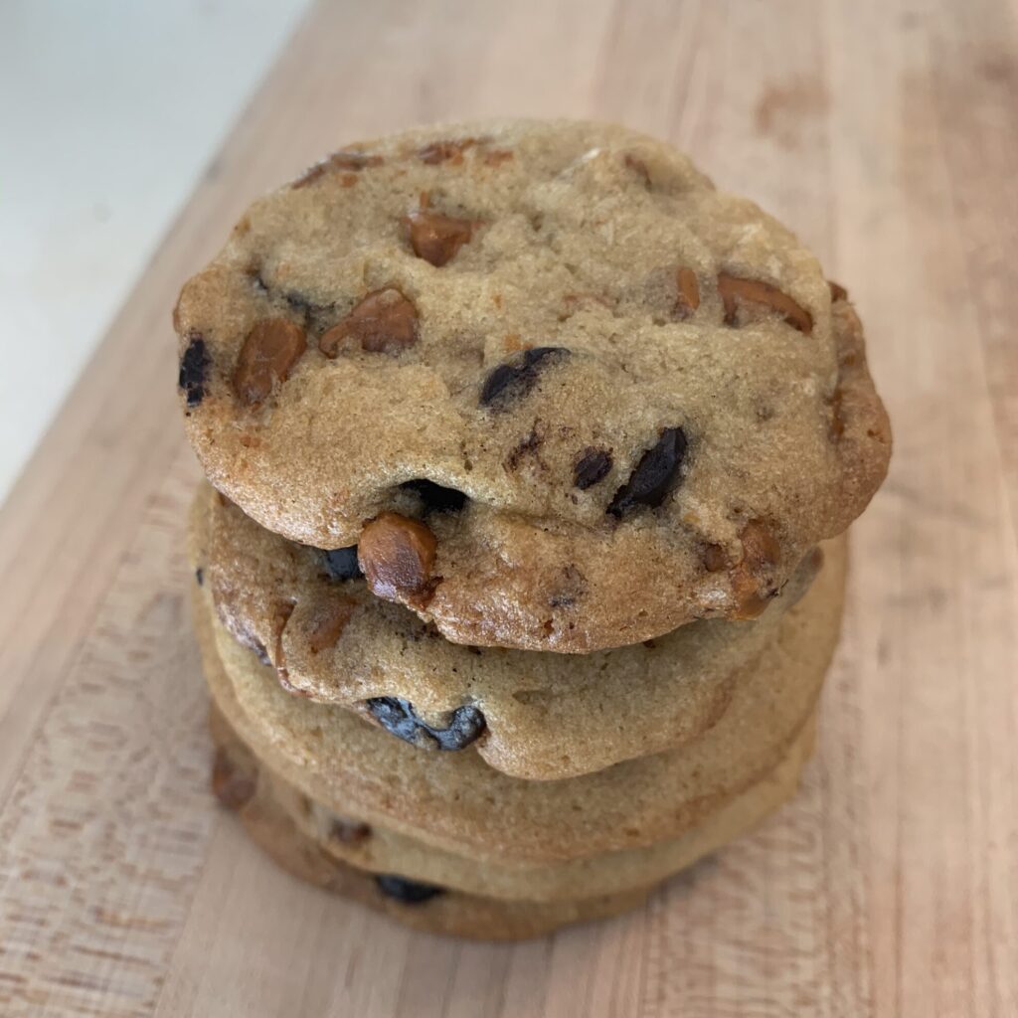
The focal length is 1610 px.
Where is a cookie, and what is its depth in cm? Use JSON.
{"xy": [532, 381], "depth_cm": 16.4}
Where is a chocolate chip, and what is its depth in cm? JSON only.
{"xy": [424, 732], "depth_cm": 17.4}
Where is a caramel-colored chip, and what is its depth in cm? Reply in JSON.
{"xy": [755, 569], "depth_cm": 16.2}
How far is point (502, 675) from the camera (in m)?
0.172
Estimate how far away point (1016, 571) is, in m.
0.237
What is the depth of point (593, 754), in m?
0.173
